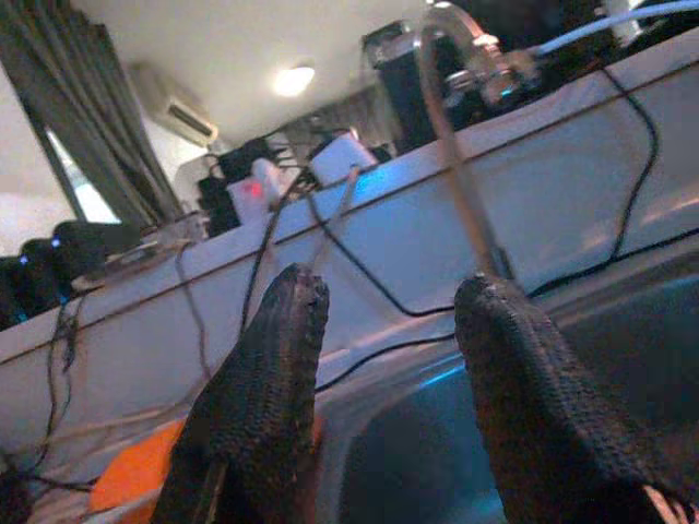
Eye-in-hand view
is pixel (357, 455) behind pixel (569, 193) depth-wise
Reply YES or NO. NO
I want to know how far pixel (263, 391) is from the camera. 0.066 m
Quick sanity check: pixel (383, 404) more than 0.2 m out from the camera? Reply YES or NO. YES
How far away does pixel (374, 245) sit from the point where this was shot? 0.540 m
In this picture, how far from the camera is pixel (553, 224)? 0.548 m
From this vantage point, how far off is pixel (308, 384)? 0.078 m
